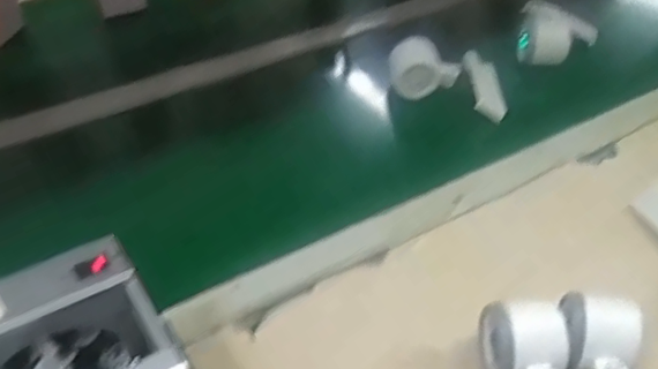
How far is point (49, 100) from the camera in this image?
3.078ft

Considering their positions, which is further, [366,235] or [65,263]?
[366,235]

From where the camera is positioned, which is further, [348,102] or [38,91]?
[348,102]

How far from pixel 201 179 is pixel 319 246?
0.760 meters

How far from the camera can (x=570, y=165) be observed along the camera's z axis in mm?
717

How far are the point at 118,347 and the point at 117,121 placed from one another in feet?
2.862

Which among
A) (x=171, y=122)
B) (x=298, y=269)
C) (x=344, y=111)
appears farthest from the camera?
(x=344, y=111)

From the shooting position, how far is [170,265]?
1.406 meters

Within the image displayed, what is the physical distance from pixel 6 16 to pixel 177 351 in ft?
2.191

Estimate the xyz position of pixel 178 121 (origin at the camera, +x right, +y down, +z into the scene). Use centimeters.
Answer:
(-28.2, -11.8, 126.5)

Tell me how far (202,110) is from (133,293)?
1.081 metres

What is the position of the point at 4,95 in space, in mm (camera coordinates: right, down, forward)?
(-439, -121, 911)

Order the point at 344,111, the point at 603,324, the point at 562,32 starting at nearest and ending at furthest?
the point at 603,324 < the point at 562,32 < the point at 344,111

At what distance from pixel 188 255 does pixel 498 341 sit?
3.231 ft

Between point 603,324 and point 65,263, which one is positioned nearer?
point 65,263

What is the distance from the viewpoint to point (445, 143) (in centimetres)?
109.9

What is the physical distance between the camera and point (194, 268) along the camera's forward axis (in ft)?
4.641

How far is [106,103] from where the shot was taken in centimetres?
81.0

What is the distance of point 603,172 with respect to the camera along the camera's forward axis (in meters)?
0.703

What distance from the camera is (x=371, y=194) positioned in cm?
150.3

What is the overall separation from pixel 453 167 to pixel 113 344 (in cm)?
74.8

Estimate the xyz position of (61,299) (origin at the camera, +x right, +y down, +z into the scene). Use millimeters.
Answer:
(-157, 68, 398)

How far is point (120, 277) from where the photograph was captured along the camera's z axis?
0.407 m
